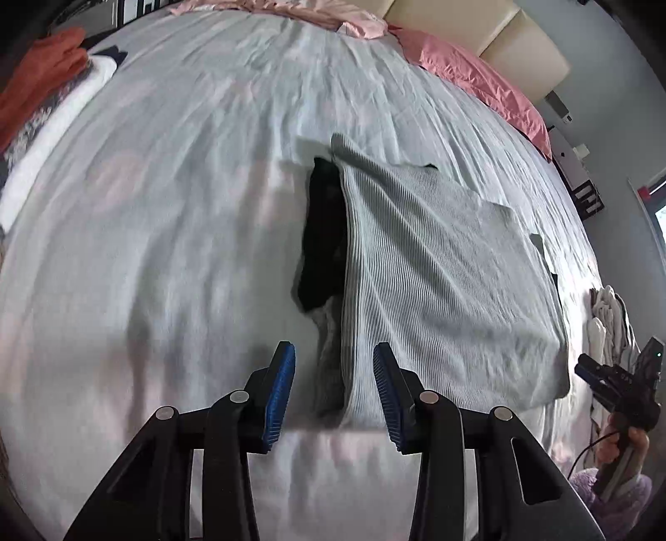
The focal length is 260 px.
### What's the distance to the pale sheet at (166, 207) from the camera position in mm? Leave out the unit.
158

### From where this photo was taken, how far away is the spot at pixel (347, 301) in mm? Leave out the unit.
153

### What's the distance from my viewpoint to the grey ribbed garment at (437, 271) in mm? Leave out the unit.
196

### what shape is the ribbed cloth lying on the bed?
it's roughly a four-sided shape with uneven edges.

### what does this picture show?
a grey ribbed piece of clothing lies on a bed with a pale sheet, with black and blue gripper jaws in front of it.

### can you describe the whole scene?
a bed with a pale, faintly patterned sheet and pink pillows has a grey ribbed garment spread on it, with something black partly underneath. folded cloths are piled at the left edge and more fabric is stacked on the right. black gripper jaws with blue pads reach in from the bottom, and a hand at the right holds another black device.

